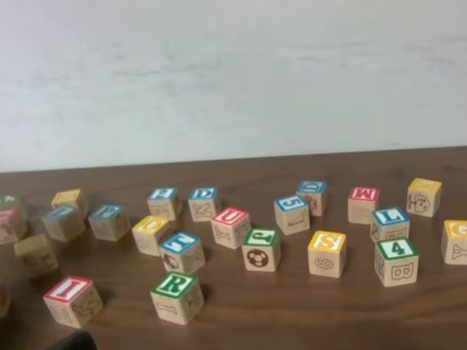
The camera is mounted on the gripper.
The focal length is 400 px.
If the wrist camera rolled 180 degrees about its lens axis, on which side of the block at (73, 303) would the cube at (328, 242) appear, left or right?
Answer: left
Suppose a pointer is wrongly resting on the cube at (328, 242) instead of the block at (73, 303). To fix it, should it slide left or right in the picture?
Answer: left
